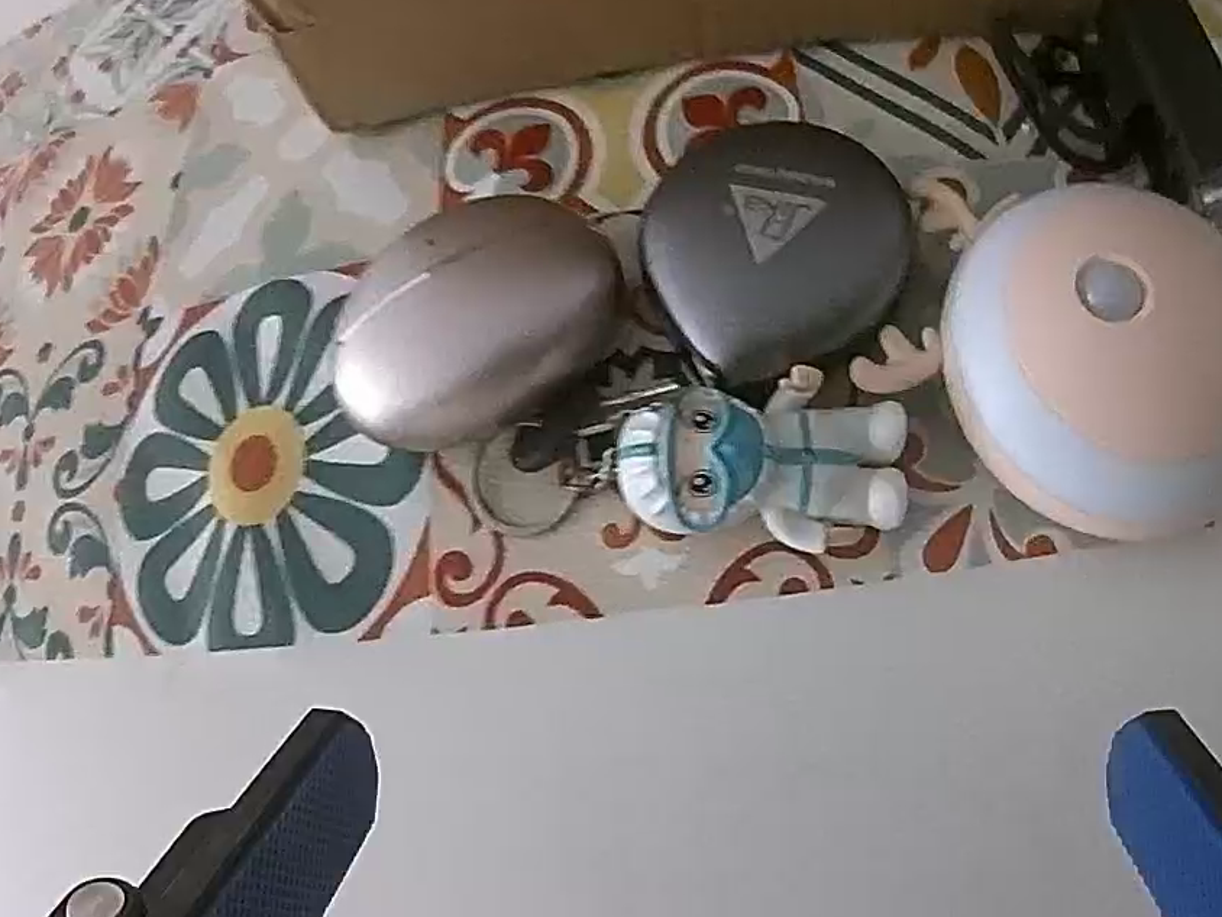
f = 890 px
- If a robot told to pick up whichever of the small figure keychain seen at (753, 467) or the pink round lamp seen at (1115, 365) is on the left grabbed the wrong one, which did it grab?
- The pink round lamp
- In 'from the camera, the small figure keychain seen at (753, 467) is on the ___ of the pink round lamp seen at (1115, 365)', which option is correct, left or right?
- Left
